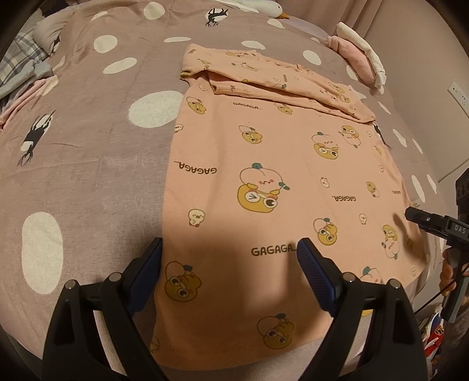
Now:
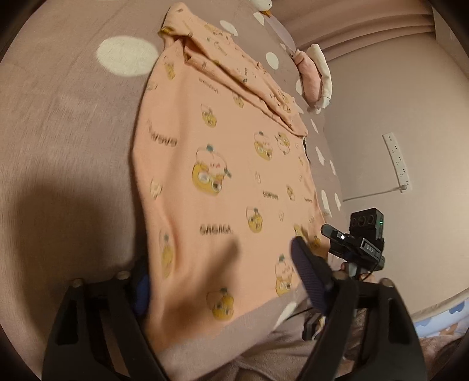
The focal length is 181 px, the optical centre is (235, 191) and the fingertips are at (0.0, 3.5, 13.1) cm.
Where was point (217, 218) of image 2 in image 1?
[274, 237]
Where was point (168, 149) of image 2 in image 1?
[207, 178]
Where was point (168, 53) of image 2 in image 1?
[191, 92]
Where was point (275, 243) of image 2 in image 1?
[358, 253]
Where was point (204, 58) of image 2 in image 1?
[231, 83]
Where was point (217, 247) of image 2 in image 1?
[274, 268]
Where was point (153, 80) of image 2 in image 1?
[179, 121]
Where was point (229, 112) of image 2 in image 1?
[276, 123]
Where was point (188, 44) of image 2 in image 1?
[211, 77]
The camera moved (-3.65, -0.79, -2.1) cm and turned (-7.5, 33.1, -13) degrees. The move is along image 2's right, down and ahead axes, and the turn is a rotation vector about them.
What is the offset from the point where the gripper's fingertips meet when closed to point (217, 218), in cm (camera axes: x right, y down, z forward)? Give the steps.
In image 1: (274, 237)
Lens distortion: small
Without the rotation = (274, 237) rotated by (7.5, -33.1, 13) degrees = (157, 209)
Shift in x = 157 - 217 = -60 px
Pixels from centre = 157 - 235 = -78 px
Depth = (focal length * move right - pixels from centre * move ahead) / shift = (181 * (-3.65) - (-78) * (-2.1)) / (-60) = (-660.65 - 163.8) / (-60) = -824.45 / (-60) = 13.7 cm
Right of the camera = (x - centre x) * depth / focal length = (217 - 235) * 13.7 / 181 = -1.4 cm
Down from the camera = (y - centre y) * depth / focal length = (218 - 191) * 13.7 / 181 = 2.0 cm
Offset = (right, down, depth) - fingertips = (-1.4, 2.0, 13.7) - (0.0, 3.5, 13.1) = (-1.4, -1.5, 0.6) cm
Is that point where the fingertips would close? maybe
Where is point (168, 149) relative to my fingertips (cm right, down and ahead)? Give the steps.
In image 1: (207, 178)
Lens distortion: small
Without the rotation = (207, 178) rotated by (7.5, -33.1, 13) degrees = (80, 122)
Shift in x = 80 - 168 = -88 px
Pixels from centre = 80 - 235 = -155 px
Depth = (focal length * move right - pixels from centre * move ahead) / shift = (181 * (-3.65) - (-155) * (-2.1)) / (-88) = (-660.65 - 325.5) / (-88) = -986.15 / (-88) = 11.2 cm
Right of the camera ~ -4.4 cm
Down from the camera ~ -2.8 cm
Offset = (right, down, depth) - fingertips = (-4.4, -2.8, 11.2) - (0.0, 3.5, 13.1) = (-4.4, -6.3, -1.9) cm
Is that point where the fingertips would close? no
